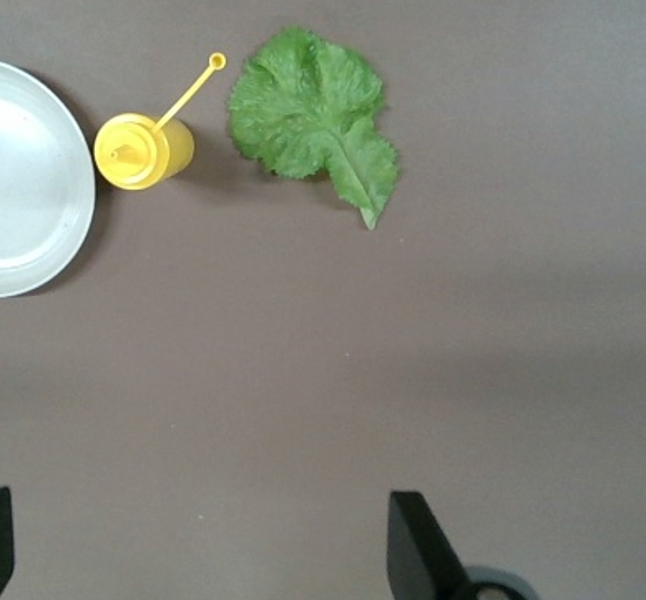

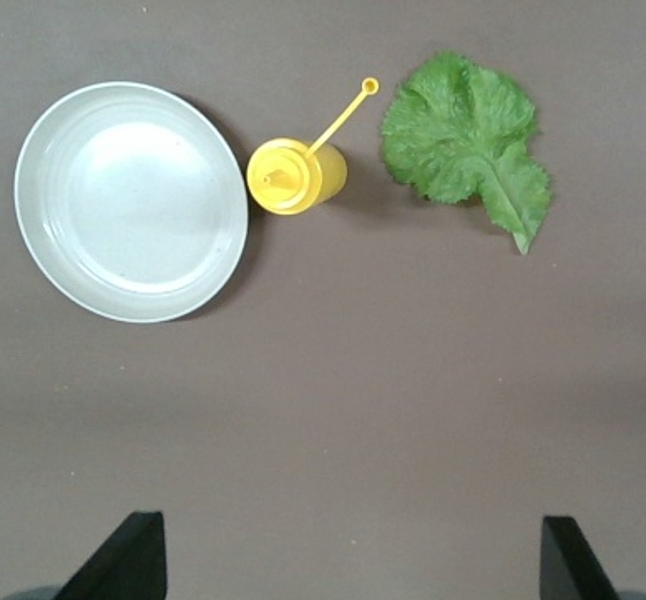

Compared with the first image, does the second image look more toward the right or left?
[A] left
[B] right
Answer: A
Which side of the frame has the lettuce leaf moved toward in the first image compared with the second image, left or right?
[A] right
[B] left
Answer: B
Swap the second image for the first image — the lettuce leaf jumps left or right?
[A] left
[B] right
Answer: A
